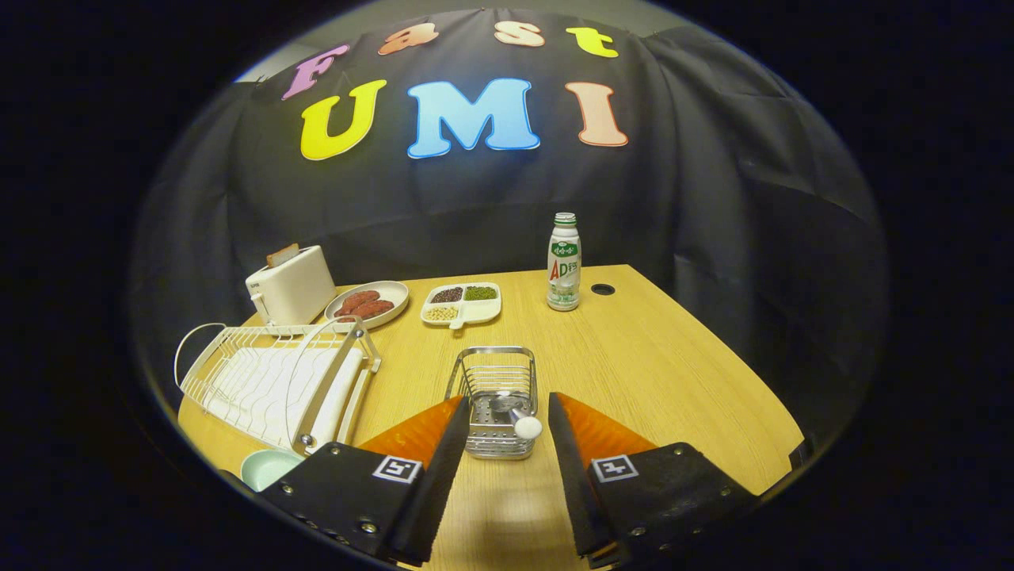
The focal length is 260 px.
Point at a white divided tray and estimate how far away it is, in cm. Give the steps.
Location: (463, 304)
Opposite edges: (420, 310), (501, 302)
Size in the image = sqrt((501 - 420)^2 + (310 - 302)^2) = 81 px
Real size: about 16.9 cm
Depth = focal length * real size / size in the image = 260 * 16.9 / 81 = 54.2 cm
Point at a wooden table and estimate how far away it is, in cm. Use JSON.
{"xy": [672, 373], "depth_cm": 29.9}
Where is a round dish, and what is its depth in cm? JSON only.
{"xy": [368, 304], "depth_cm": 51.4}
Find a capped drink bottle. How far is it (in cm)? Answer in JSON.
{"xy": [564, 261], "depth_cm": 44.9}
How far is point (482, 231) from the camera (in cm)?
66.7
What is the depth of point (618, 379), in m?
0.31
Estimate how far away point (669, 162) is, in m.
0.63
